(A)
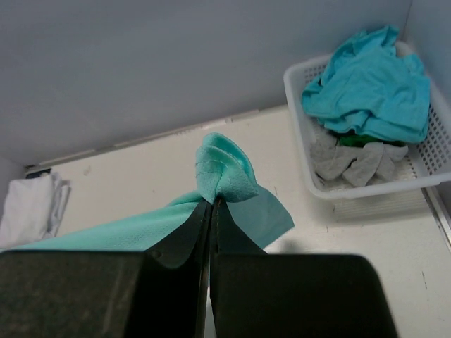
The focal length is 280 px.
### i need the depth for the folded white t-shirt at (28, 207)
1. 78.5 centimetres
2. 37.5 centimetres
1. 78.5 centimetres

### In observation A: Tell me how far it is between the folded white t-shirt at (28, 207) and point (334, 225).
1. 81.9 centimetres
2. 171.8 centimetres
1. 81.9 centimetres

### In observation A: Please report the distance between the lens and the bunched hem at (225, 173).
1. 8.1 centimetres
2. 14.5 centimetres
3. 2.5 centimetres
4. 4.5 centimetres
2. 14.5 centimetres

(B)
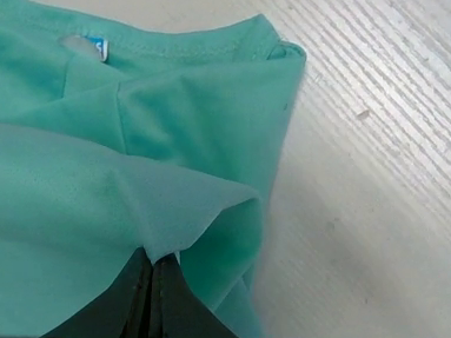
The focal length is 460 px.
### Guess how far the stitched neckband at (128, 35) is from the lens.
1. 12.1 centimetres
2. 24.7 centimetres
2. 24.7 centimetres

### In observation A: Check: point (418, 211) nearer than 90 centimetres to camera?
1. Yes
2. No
1. Yes

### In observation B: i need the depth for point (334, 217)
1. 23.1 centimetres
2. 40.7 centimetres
1. 23.1 centimetres

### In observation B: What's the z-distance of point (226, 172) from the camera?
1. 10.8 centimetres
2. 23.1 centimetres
2. 23.1 centimetres

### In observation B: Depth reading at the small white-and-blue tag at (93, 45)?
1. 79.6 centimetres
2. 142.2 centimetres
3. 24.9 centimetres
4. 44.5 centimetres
3. 24.9 centimetres

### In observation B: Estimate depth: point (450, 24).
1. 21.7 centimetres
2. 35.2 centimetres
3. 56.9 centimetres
1. 21.7 centimetres

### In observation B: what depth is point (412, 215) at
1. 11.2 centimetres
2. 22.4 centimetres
2. 22.4 centimetres

